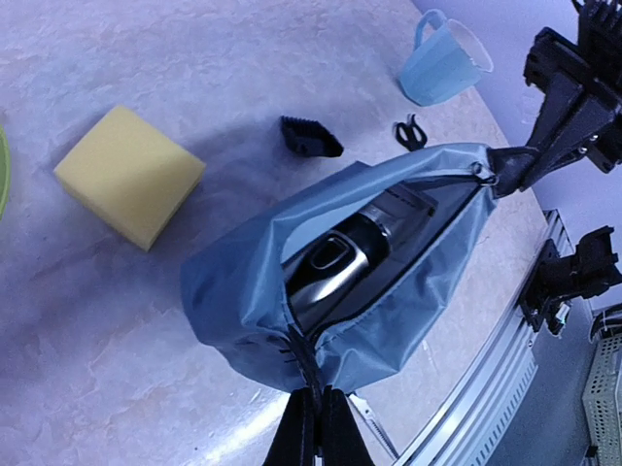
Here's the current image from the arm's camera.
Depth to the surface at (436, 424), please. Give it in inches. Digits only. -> 11.9
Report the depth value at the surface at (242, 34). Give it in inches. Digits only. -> 12.6
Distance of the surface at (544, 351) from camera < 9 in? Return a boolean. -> False
